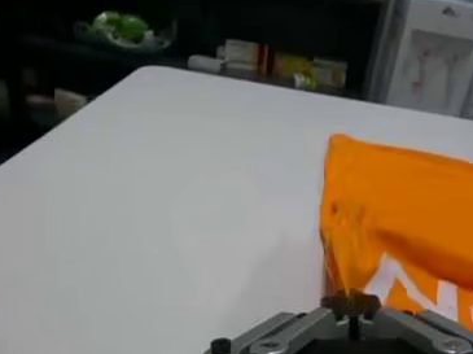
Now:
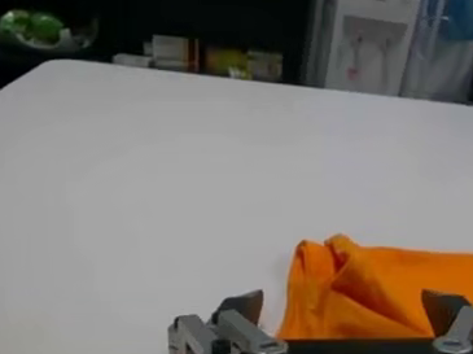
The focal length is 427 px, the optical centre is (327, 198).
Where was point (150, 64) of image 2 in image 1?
[223, 66]
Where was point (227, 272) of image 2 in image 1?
[290, 280]
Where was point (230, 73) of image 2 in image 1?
[295, 79]
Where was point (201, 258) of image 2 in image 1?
[267, 264]
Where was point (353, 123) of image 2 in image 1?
[415, 143]
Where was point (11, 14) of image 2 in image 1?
[104, 15]
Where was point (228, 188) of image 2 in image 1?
[294, 199]
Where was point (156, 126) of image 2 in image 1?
[231, 134]
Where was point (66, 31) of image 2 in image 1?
[150, 33]
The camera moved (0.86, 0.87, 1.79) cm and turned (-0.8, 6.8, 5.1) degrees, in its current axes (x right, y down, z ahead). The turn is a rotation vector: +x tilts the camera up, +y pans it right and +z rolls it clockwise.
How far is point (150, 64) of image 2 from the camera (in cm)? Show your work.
In image 1: (223, 66)
Lens distortion: small
With the camera's turn undone = (223, 66) rotated by (0.8, -6.8, -5.1) degrees = (155, 67)
Disparity in x = 155 - 150 = 5 px, too small to triangulate
Estimated depth ≈ 164.1 cm
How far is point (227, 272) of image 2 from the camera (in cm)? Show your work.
In image 1: (290, 280)
Lens distortion: small
With the camera's turn undone = (290, 280) rotated by (0.8, -6.8, -5.1) degrees = (246, 280)
Disparity in x = 246 - 227 = 19 px
Pixels from centre = 246 - 327 = -81 px
Depth = (focal length · move right - pixels from centre · move ahead) / disparity = (427 · 0.86 - (-81) · 1.79) / 19 = (367.22 - (-144.99)) / 19 = 512.21 / 19 = 27.0 cm
